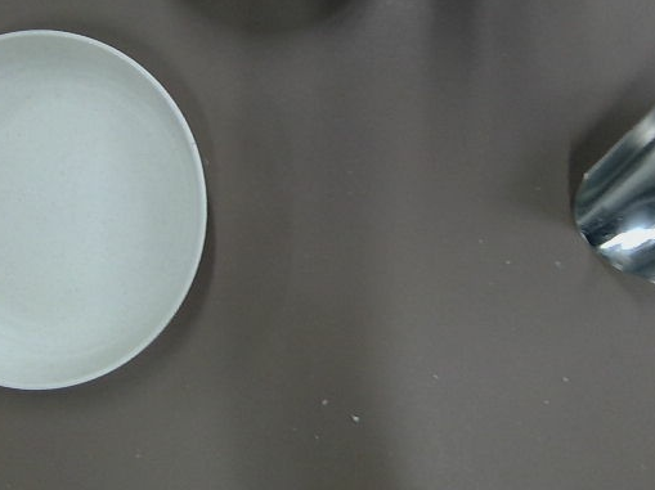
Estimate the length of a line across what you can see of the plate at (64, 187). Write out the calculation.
Physical size ≈ 19.8 cm
Edge pixels: (64, 32), (64, 385)
Apparent size = 385 − 32 = 353 px
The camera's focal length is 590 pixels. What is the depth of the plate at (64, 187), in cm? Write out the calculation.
Depth = focal length × physical size ÷ apparent size = 590 × 19.8 ÷ 353 = 33.1 cm
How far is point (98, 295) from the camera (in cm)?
35.0
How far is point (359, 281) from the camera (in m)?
0.339
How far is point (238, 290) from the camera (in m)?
0.346
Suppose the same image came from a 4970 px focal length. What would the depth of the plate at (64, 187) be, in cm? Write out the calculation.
Depth = focal length × physical size ÷ apparent size = 4970 × 19.8 ÷ 353 = 278.8 cm
